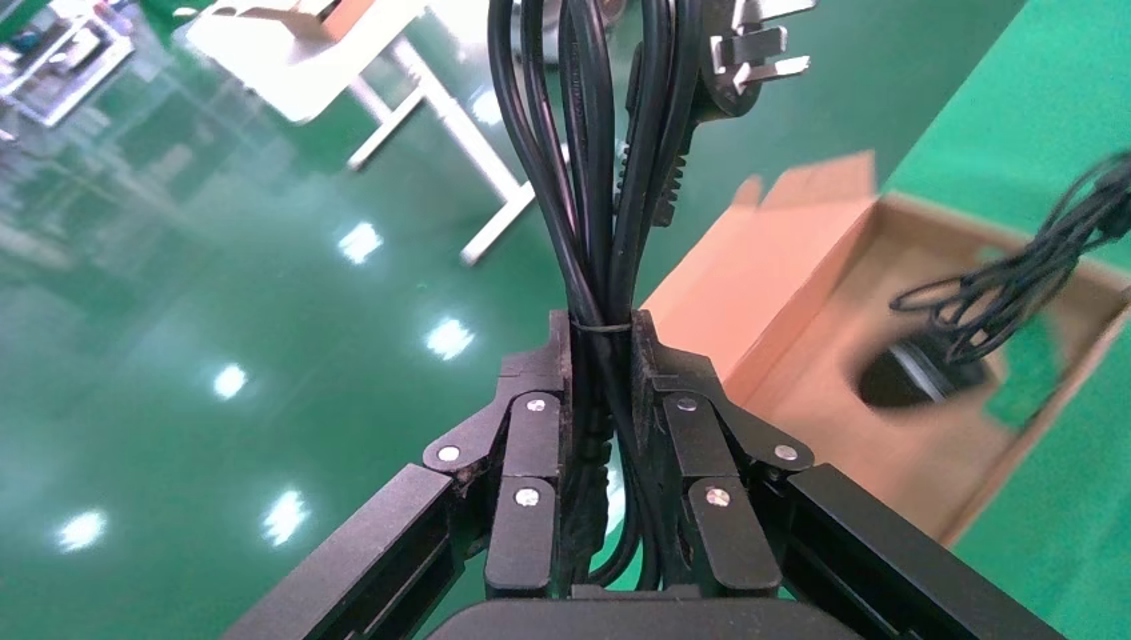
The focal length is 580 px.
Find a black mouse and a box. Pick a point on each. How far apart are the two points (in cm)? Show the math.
Black mouse: at (908, 379), depth ~ 40.0 cm
Box: at (779, 290), depth ~ 44.5 cm
Difference in the image plane ~ 9.8 cm
Depth difference = 44.5 - 40.0 = 4.5 cm
Distance = sqrt(difference in the image plane**2 + depth difference**2) = sqrt(9.8**2 + 4.5**2) = 10.8 cm
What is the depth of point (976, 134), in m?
0.487
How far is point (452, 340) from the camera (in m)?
1.316
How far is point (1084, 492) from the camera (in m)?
0.350
